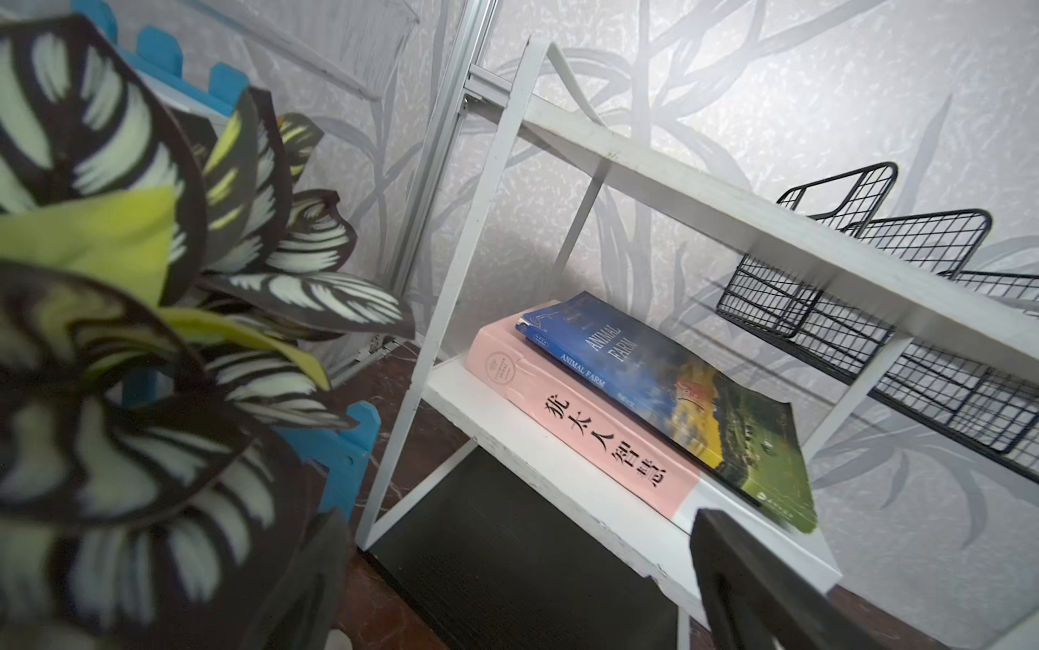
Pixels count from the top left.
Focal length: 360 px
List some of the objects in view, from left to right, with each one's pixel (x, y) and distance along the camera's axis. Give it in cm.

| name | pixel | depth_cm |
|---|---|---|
| pink book | [615, 442] | 24.0 |
| white metal shelf | [653, 545] | 21.0 |
| blue Animal Farm book | [747, 437] | 25.6 |

